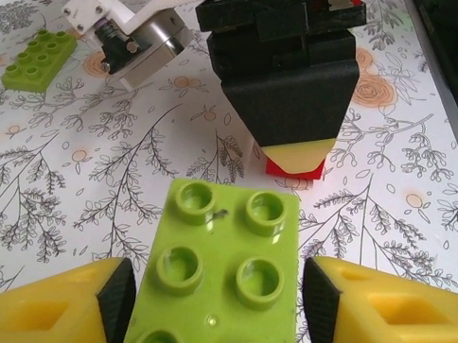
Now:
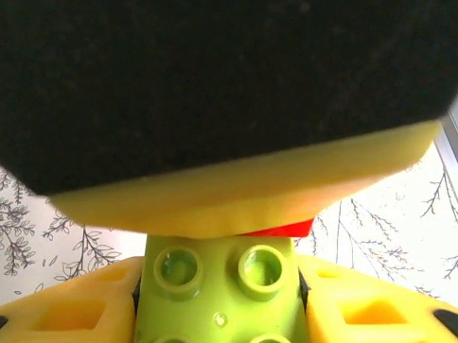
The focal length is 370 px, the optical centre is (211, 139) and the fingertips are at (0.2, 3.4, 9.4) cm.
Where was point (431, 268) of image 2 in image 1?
[456, 277]
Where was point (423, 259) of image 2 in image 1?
[448, 267]
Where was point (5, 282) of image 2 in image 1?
[37, 268]
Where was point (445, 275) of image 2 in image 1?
out of view
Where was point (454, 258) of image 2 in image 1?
out of view
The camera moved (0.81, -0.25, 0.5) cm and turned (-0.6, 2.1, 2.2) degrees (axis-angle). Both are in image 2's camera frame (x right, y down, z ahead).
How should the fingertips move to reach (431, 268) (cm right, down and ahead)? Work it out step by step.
Match in image 1: (456, 277)
Lens distortion: small
Corrected for the turn = (456, 277) rotated by (0.6, -2.1, -2.2) degrees = (441, 260)
Disparity in x = 441 - 431 = 10 px
Pixels from centre = 441 - 211 = 230 px
Depth = (focal length × move right - pixels from centre × move ahead) / disparity = (370 × 0.81 - 230 × 0.5) / 10 = (299.7 - 115) / 10 = 184.7 / 10 = 18.5 cm
Right of the camera ≈ 11.1 cm
Down from the camera ≈ 6.6 cm
Offset = (right, down, depth) - fingertips = (11.1, 6.6, 18.5) - (0.2, 3.4, 9.4) = (10.9, 3.2, 9.1) cm
Between the fingers? no
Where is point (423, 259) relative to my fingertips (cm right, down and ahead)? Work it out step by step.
Match in image 1: (448, 267)
Lens distortion: small
Corrected for the turn = (448, 267) rotated by (0.6, -2.1, -2.2) degrees = (433, 251)
Disparity in x = 433 - 423 = 10 px
Pixels from centre = 433 - 211 = 222 px
Depth = (focal length × move right - pixels from centre × move ahead) / disparity = (370 × 0.81 - 222 × 0.5) / 10 = (299.7 - 111) / 10 = 188.7 / 10 = 18.9 cm
Right of the camera ≈ 11.0 cm
Down from the camera ≈ 6.2 cm
Offset = (right, down, depth) - fingertips = (11.0, 6.2, 18.9) - (0.2, 3.4, 9.4) = (10.8, 2.8, 9.5) cm
Between the fingers? no
